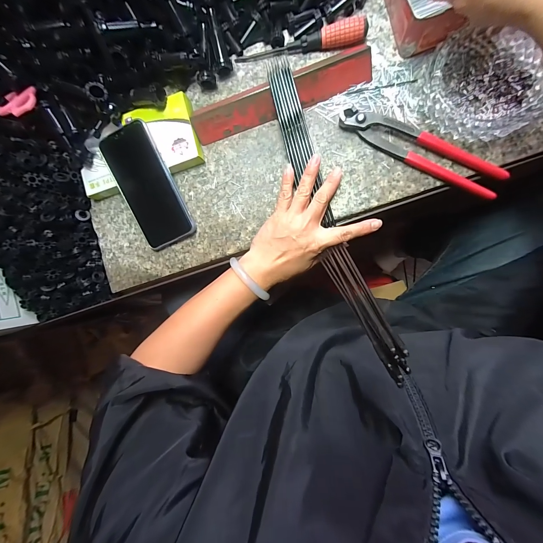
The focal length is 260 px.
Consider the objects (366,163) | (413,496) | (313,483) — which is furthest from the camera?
(366,163)

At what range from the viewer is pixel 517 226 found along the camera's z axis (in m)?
0.37

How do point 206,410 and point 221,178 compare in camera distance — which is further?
point 221,178

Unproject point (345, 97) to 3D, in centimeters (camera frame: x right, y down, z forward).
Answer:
(9.3, -21.9, 32.3)

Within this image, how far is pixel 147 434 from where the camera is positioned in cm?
23.4

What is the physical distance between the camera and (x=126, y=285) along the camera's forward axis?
380mm

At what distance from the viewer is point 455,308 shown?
40.5 centimetres

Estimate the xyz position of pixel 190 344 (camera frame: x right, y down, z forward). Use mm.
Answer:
(-89, 81, 281)

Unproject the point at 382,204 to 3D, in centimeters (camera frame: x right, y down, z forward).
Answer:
(13.8, -8.4, 31.9)

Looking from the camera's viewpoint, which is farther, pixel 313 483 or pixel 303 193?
pixel 303 193

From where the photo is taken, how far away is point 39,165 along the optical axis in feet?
1.19

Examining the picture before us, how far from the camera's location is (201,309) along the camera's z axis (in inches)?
11.68

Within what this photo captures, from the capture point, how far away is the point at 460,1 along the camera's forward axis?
0.772 ft

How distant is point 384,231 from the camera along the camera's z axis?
727mm

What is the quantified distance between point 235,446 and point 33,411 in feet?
3.00

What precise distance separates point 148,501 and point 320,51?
49.1 cm

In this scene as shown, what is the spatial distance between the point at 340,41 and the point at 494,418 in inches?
16.08

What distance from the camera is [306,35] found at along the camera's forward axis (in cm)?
31.6

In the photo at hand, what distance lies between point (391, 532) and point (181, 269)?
1.085 ft

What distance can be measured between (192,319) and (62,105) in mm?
349

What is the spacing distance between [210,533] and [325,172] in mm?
350

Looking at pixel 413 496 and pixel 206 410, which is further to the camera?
pixel 206 410

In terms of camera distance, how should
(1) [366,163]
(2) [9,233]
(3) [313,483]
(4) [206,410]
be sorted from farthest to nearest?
(2) [9,233]
(1) [366,163]
(4) [206,410]
(3) [313,483]
